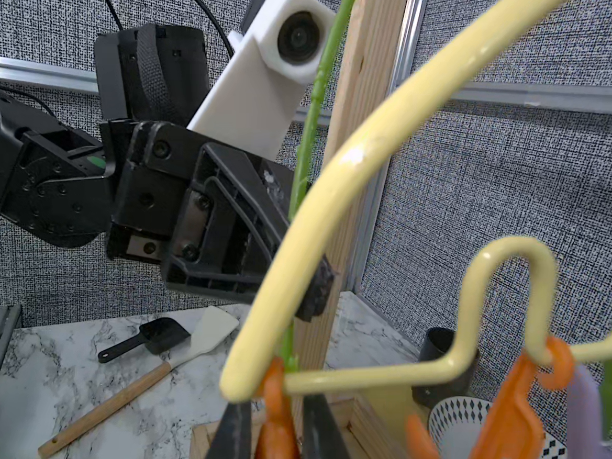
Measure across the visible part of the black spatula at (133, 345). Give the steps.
Real size ≈ 13.8 cm
Endpoints: (99, 360), (181, 326)
Size in the image = √((181 − 99)² + (360 − 326)²) = 89 px
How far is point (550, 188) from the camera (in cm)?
55.2
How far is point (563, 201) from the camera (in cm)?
53.8
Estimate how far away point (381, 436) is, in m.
0.45
